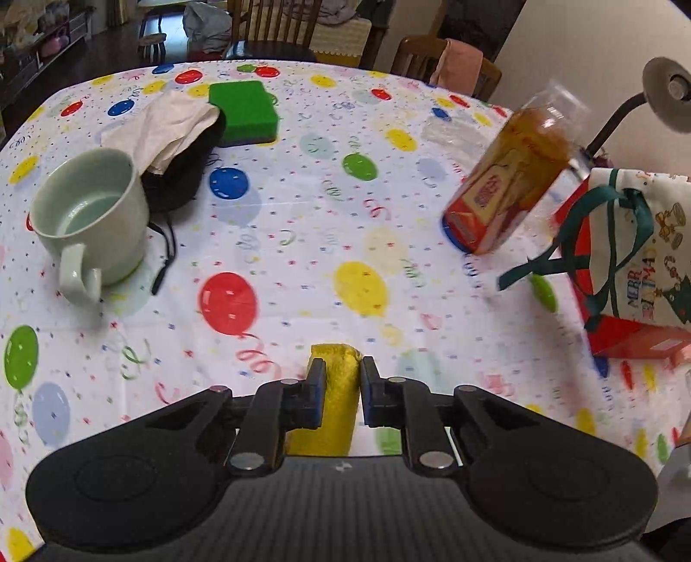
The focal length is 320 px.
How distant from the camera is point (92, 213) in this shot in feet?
0.647

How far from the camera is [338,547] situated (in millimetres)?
37

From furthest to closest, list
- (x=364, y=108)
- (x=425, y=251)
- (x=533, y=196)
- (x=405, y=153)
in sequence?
(x=364, y=108) > (x=405, y=153) > (x=425, y=251) > (x=533, y=196)

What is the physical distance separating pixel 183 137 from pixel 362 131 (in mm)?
225

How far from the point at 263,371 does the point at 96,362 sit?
0.119 m

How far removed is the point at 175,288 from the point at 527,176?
0.285 metres

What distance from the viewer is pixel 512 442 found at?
58 millimetres

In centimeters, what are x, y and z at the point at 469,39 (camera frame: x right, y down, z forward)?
(129.9, -251.7, 237.5)

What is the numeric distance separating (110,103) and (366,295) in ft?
1.423

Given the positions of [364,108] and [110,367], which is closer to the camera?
[110,367]

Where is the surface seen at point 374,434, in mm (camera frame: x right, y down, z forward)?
(21, 95, 193)

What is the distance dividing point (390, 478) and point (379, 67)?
220.5cm

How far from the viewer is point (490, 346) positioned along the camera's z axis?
9.82 inches

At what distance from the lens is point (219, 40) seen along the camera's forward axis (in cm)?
161.1

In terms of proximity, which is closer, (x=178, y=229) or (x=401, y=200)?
(x=178, y=229)

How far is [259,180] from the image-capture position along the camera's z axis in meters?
0.284

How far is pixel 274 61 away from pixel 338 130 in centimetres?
24.2

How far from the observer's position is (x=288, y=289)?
0.765 feet

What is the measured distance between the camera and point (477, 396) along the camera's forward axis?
0.083 m

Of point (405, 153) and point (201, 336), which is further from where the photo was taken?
point (405, 153)

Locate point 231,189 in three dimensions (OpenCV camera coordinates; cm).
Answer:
(-10.0, -8.8, 27.1)

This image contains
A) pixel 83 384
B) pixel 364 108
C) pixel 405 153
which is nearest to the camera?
pixel 83 384

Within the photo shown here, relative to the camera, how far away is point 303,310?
8.96 inches
